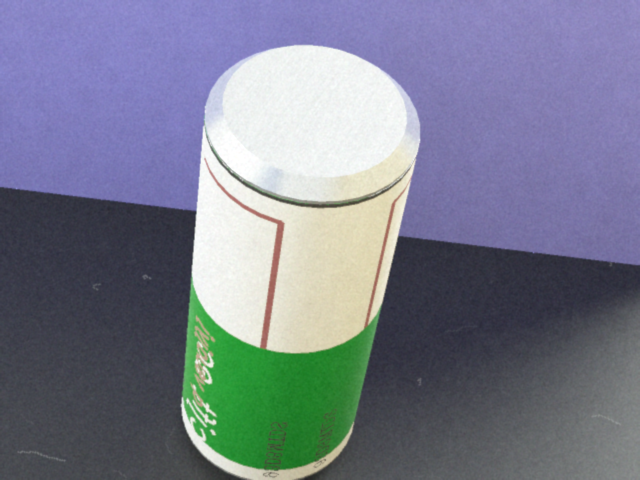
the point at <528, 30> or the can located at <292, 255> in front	The can located at <292, 255>
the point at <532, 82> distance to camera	18 in
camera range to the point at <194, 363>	17 in
